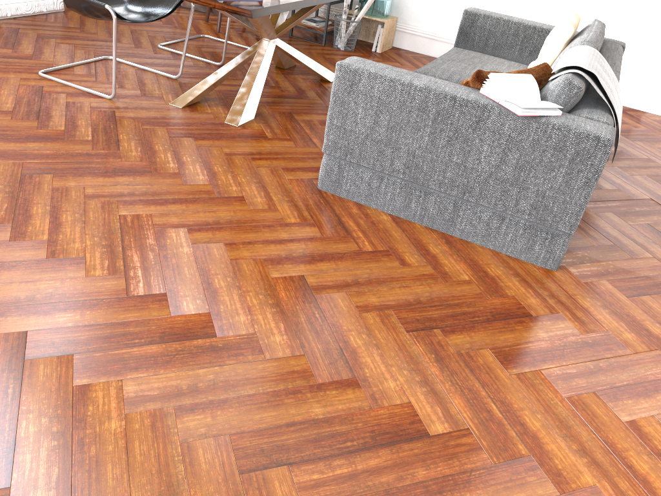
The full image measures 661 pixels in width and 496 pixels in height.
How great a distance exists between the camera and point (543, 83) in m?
2.63

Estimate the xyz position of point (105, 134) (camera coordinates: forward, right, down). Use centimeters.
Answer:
(312, -123, -69)

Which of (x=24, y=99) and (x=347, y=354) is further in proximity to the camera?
(x=24, y=99)

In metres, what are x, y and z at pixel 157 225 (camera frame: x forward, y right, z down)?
(2.44, -0.74, -0.15)

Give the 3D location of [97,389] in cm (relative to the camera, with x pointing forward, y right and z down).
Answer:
(166, -68, 37)

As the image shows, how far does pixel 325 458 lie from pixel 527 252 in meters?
1.51

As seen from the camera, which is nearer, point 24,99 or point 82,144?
point 82,144

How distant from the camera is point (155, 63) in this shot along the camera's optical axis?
4.29 metres

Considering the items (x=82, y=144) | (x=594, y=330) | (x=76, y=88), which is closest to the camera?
(x=594, y=330)

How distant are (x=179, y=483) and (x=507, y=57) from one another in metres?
4.18

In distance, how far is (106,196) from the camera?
2.58 metres

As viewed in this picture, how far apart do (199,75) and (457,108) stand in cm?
241

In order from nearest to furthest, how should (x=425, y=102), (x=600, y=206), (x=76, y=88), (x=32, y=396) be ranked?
(x=32, y=396) → (x=425, y=102) → (x=600, y=206) → (x=76, y=88)

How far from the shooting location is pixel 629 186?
11.9ft

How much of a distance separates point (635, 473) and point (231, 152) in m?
2.41

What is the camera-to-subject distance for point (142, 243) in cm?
231

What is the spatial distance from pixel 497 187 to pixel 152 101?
228 cm

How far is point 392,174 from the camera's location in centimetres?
274

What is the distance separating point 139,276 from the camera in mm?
2133

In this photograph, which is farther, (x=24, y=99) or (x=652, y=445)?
(x=24, y=99)

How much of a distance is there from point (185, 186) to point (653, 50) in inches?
176

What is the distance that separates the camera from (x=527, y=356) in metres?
2.07

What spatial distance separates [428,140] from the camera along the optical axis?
8.48 feet
